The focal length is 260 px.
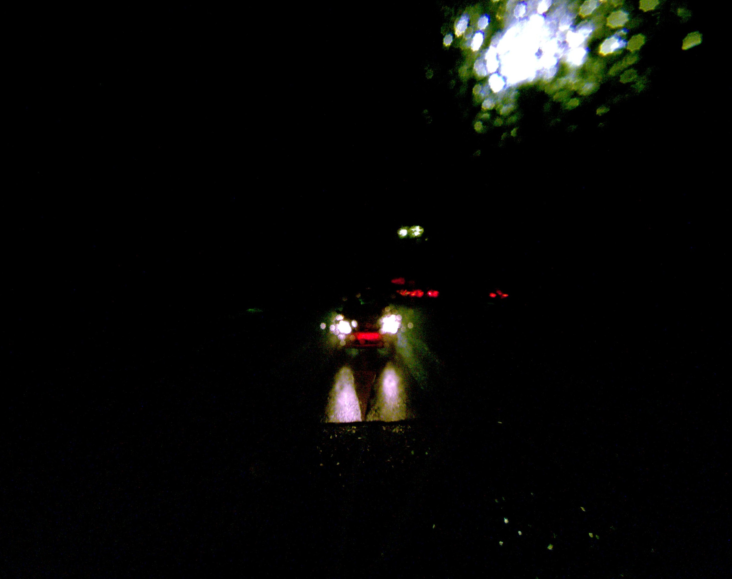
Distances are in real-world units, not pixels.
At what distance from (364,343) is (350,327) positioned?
1.80 ft

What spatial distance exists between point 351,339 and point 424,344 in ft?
8.99

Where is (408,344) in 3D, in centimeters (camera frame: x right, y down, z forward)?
(123, 157, 776)

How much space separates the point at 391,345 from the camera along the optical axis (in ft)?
21.5

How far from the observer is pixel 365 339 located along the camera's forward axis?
6.18 metres

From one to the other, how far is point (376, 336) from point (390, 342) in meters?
0.47

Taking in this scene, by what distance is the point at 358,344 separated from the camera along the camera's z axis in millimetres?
6245

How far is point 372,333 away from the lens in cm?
622

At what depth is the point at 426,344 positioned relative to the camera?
25.4 ft

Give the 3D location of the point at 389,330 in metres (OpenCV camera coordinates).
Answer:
(0.57, 0.97, 6.58)

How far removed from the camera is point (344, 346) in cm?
629

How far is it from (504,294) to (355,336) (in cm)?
2495

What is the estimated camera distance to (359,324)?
634 centimetres

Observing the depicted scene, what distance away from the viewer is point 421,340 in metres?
8.30

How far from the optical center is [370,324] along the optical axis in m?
6.22

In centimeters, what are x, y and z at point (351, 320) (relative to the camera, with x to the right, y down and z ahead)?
(-43, 73, 668)
